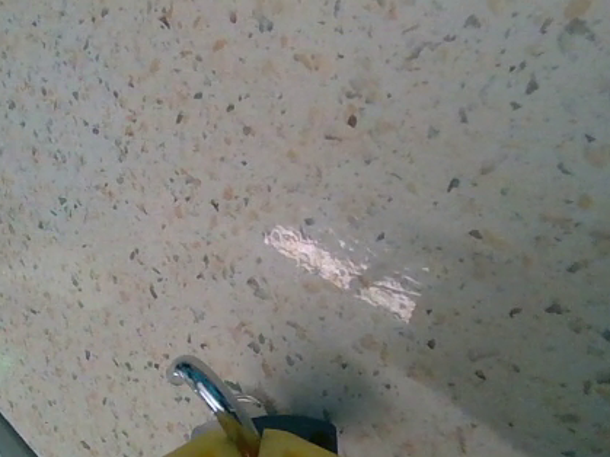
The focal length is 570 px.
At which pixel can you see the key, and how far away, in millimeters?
(208,389), 87 millimeters

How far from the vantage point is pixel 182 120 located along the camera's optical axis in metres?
0.133

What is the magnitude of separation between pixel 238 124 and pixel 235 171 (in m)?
0.010

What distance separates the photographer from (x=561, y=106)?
0.087 metres

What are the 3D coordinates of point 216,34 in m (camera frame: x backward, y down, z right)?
(-0.122, -0.042, -0.019)

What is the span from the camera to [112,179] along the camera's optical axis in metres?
0.152

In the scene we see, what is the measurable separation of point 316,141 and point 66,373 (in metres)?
0.132

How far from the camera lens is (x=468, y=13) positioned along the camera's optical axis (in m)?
0.092

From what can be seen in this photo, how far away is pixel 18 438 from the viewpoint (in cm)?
23.0

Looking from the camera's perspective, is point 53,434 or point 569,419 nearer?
point 569,419

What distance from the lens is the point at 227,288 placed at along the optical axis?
134 millimetres

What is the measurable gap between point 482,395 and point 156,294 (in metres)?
0.087

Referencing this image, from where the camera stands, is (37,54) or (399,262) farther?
(37,54)

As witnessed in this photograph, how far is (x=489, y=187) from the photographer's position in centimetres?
9.5

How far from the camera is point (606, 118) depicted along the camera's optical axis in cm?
8.5

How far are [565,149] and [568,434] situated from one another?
0.046 meters

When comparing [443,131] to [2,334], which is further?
[2,334]

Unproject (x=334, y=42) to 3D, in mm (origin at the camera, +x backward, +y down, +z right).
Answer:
(-106, -34, 5)
